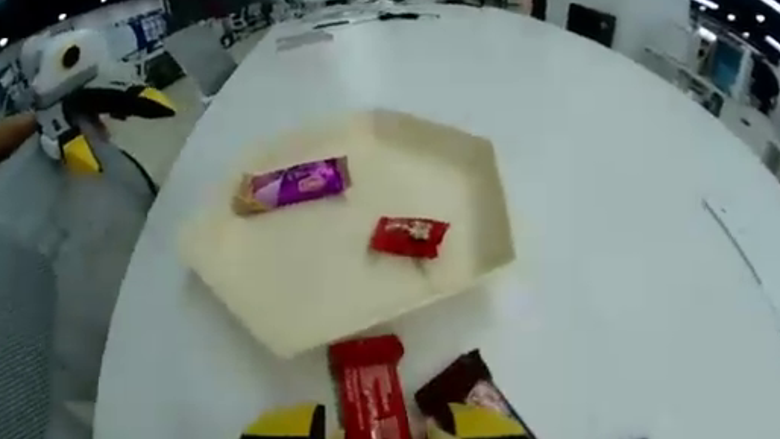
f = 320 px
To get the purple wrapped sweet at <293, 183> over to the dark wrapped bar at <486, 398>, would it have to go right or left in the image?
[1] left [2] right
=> [2]
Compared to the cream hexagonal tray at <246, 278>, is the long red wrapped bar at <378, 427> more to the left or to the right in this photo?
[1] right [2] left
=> [1]
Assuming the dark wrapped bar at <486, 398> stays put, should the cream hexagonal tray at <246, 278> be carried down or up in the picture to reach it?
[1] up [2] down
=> [2]
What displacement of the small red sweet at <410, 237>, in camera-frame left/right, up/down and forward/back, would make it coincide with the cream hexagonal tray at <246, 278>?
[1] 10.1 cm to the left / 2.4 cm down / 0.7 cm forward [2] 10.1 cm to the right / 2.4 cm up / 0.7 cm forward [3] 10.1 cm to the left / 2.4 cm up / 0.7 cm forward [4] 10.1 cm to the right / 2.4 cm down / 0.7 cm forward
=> [1]
